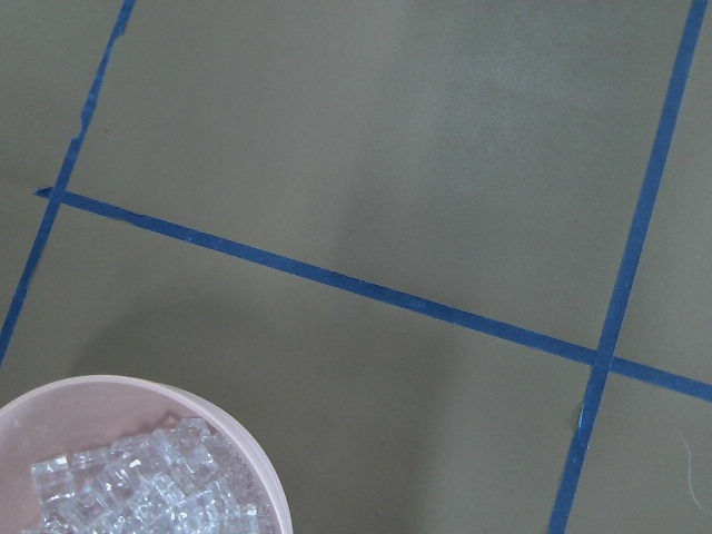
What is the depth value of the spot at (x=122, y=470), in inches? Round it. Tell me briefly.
The spot at (x=122, y=470) sits about 12 inches away.

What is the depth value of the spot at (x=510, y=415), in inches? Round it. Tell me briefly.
The spot at (x=510, y=415) sits about 13 inches away.

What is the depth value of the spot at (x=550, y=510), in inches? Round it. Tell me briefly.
The spot at (x=550, y=510) sits about 13 inches away.

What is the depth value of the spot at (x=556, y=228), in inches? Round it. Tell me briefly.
The spot at (x=556, y=228) sits about 13 inches away.

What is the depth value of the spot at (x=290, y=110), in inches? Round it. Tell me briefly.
The spot at (x=290, y=110) sits about 15 inches away.

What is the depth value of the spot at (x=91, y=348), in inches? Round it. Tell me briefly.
The spot at (x=91, y=348) sits about 15 inches away.

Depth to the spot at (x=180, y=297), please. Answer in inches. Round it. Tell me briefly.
I'd estimate 14 inches.

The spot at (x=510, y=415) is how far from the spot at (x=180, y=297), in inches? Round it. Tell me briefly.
About 9 inches.

